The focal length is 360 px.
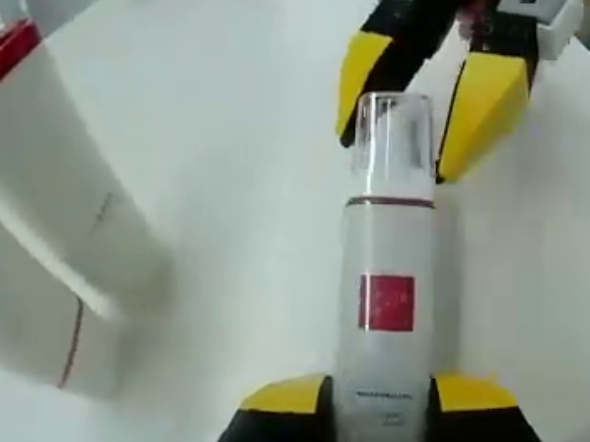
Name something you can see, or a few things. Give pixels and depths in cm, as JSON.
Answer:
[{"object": "white table", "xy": [222, 91], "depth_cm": 25.8}, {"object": "silver bottle", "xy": [386, 292], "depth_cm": 9.7}]

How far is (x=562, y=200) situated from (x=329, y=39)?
238 millimetres

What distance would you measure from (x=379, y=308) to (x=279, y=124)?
15.1cm

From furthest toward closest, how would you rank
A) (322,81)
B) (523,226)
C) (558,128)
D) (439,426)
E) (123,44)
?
(123,44) > (322,81) > (558,128) > (523,226) > (439,426)

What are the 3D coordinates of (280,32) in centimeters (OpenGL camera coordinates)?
(-2.2, 18.4, -31.6)

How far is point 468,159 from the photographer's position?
98 mm

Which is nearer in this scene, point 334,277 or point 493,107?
point 493,107

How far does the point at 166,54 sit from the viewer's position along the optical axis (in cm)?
33.7

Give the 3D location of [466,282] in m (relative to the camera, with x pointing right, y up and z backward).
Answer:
(0.070, -0.026, -0.133)

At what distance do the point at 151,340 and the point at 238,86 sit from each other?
19.4cm

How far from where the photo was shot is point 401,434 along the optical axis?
86 millimetres

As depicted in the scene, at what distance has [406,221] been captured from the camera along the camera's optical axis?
0.10 meters

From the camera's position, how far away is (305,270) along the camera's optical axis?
151 millimetres

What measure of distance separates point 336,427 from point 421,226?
0.07m

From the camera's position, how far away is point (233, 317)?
144 millimetres

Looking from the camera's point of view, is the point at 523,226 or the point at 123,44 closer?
the point at 523,226

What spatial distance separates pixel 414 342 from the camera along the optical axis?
93 mm

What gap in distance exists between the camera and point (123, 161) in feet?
0.74
